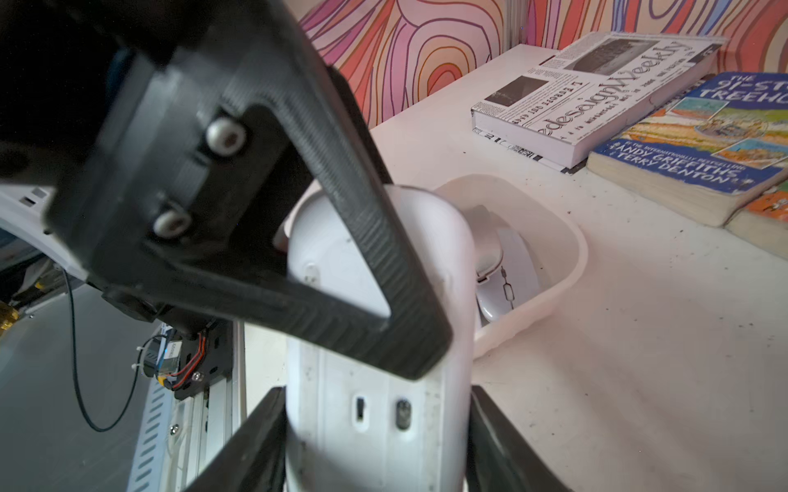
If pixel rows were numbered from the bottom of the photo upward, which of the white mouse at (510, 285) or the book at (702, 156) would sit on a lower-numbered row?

the white mouse

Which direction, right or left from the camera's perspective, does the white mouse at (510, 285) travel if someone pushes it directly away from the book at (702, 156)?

left

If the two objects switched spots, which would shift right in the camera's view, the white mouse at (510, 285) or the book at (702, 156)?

the white mouse

